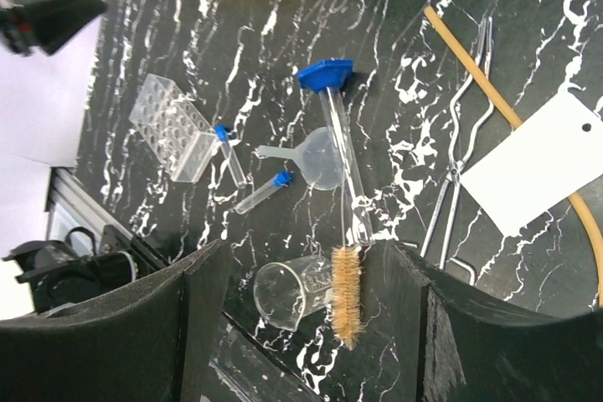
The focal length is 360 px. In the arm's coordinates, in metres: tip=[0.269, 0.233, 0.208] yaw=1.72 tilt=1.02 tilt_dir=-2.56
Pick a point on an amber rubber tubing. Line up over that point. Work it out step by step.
Amber rubber tubing: pixel (602, 260)
Spot straight below the gripper: (439, 227)
Offset right in the image: about 0.112 m
Offset up in the image: about -0.020 m
Image right, in the arm's axes = (cos(yaw), sin(yaw)) = (cos(1.72), sin(1.72)) = (-0.149, 0.989)
Image up, in the arm's axes = (-sin(yaw), cos(yaw)) = (-0.989, -0.149)
Move = offset right * image right + offset up * image up = 0.112 * (-0.149, 0.989) + (-0.020) * (-0.989, -0.149) = (0.003, 0.114) m
New position = tip + move = (0.269, 0.233) + (0.003, 0.114) = (0.272, 0.347) m
Length of the move = sqrt(0.003^2 + 0.114^2) = 0.114 m
Lined up before moving (within 0.02 m)? 0.114 >= 0.02, so no
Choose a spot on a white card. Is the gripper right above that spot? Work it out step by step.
White card: pixel (546, 163)
Spot straight below the gripper: (439, 227)
Offset right in the image: about 0.080 m
Offset up in the image: about 0.048 m
Image right, in the arm's axes = (cos(yaw), sin(yaw)) = (cos(1.72), sin(1.72)) = (-0.149, 0.989)
Image up, in the arm's axes = (-sin(yaw), cos(yaw)) = (-0.989, -0.149)
Move = offset right * image right + offset up * image up = 0.080 * (-0.149, 0.989) + 0.048 * (-0.989, -0.149) = (-0.059, 0.072) m
New position = tip + move = (0.269, 0.233) + (-0.059, 0.072) = (0.210, 0.305) m
Length of the move = sqrt((-0.059)^2 + 0.072^2) = 0.093 m
Lined up (within 0.02 m)? 0.093 >= 0.02, so no
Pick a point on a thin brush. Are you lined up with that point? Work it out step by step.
Thin brush: pixel (347, 289)
Spot straight below the gripper: (439, 227)
Offset right in the image: about -0.078 m
Offset up in the image: about -0.057 m
Image right, in the arm's axes = (cos(yaw), sin(yaw)) = (cos(1.72), sin(1.72)) = (-0.149, 0.989)
Image up, in the arm's axes = (-sin(yaw), cos(yaw)) = (-0.989, -0.149)
Move = offset right * image right + offset up * image up = -0.078 * (-0.149, 0.989) + (-0.057) * (-0.989, -0.149) = (0.068, -0.069) m
New position = tip + move = (0.269, 0.233) + (0.068, -0.069) = (0.337, 0.164) m
Length of the move = sqrt(0.068^2 + (-0.069)^2) = 0.097 m
Lined up (within 0.02 m)? 0.097 >= 0.02, so no
